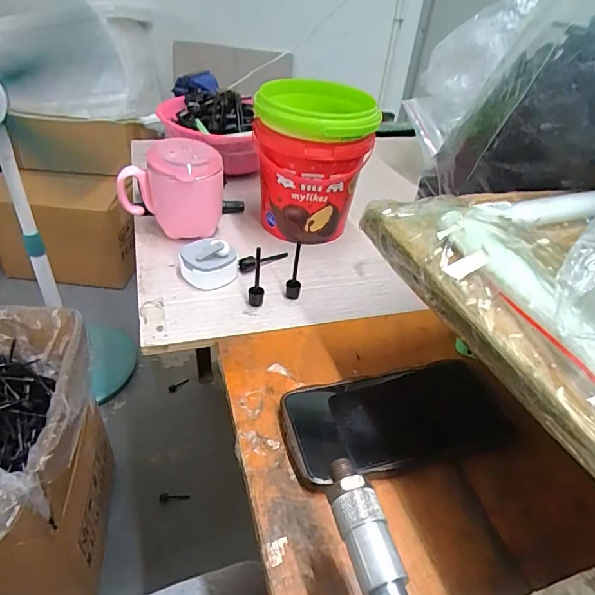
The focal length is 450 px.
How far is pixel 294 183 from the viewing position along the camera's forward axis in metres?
0.484

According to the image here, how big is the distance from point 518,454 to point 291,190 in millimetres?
330

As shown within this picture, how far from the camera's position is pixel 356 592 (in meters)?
0.253

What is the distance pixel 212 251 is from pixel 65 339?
0.491 meters

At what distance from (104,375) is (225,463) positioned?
1.289 feet

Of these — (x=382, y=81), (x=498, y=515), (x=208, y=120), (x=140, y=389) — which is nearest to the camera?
(x=498, y=515)

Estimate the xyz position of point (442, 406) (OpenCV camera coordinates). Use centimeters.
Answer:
(10.8, 8.1, 33.4)

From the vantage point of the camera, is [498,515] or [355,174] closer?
[498,515]

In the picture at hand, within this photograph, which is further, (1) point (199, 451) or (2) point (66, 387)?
(1) point (199, 451)

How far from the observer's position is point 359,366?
38.6 cm

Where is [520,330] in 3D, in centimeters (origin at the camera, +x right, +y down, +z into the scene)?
(11.1, 1.6, 22.1)

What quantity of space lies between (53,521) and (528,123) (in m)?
0.760

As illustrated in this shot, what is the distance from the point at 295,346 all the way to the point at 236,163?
1.067ft

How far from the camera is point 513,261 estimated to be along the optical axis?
24.8cm

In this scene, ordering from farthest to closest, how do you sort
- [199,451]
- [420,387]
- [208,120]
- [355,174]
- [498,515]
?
[199,451]
[208,120]
[355,174]
[420,387]
[498,515]

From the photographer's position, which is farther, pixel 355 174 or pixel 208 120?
pixel 208 120

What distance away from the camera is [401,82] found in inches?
66.81

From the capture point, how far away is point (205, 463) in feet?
3.492

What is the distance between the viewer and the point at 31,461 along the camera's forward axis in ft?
1.870

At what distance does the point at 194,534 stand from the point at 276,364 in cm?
80.5

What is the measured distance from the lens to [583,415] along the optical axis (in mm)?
184

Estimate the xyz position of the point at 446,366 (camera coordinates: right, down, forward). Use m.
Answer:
(0.125, 0.058, 0.375)

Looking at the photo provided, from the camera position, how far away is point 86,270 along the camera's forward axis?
1.503 metres
